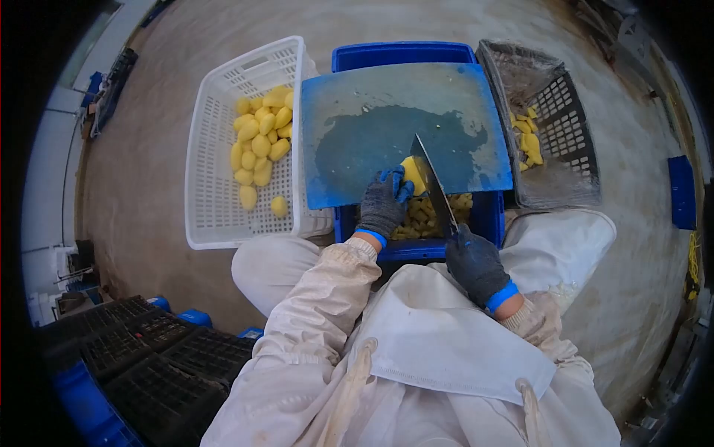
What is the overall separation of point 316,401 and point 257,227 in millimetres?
823

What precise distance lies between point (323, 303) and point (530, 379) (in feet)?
0.879

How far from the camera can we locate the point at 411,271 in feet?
0.990

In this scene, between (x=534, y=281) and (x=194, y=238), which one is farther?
(x=194, y=238)

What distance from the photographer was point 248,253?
1.271ft

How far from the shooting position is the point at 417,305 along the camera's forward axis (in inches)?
11.81

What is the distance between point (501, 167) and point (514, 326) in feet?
1.147

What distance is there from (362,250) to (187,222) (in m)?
0.569

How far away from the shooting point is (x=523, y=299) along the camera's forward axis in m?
0.274

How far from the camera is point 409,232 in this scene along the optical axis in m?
0.747

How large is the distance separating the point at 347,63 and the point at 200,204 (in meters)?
0.610

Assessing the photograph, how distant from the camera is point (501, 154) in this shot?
442 mm

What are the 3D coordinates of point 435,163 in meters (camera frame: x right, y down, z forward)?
(0.134, -0.152, 0.456)

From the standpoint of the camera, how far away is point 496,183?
44.6 cm

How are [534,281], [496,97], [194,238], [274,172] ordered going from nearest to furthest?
[534,281] → [496,97] → [194,238] → [274,172]

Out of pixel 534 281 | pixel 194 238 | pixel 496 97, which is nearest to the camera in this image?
pixel 534 281

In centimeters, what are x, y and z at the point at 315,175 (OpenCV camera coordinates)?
(-12.7, -13.4, 48.9)

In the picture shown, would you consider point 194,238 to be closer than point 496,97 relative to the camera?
No

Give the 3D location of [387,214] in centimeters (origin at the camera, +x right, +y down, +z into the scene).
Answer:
(2.6, -3.7, 39.3)

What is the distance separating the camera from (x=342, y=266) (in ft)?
1.076

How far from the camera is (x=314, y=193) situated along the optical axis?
491 millimetres

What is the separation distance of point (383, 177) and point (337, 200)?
127 mm
